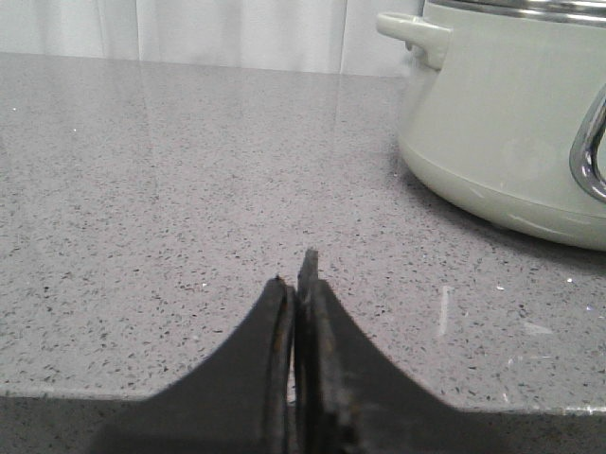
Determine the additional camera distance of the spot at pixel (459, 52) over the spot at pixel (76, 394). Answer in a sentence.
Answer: Along the depth axis, the spot at pixel (459, 52) lies beyond the spot at pixel (76, 394) by 10.4 centimeters.
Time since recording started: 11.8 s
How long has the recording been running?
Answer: 11.8 seconds
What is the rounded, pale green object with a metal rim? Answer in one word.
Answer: Pot
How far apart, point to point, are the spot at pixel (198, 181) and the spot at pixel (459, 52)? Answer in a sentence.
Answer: A straight line from the spot at pixel (198, 181) to the spot at pixel (459, 52) would be 20.5 centimeters long.
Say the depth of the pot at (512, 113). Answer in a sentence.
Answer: The range from the camera to the pot at (512, 113) is 26.3 centimeters.
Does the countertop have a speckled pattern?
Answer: Yes, it does.
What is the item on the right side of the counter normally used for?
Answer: It is normally used for cooking food.
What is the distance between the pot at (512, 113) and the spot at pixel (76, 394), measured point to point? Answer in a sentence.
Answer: Going straight from the pot at (512, 113) to the spot at pixel (76, 394) covers 25.4 centimeters.
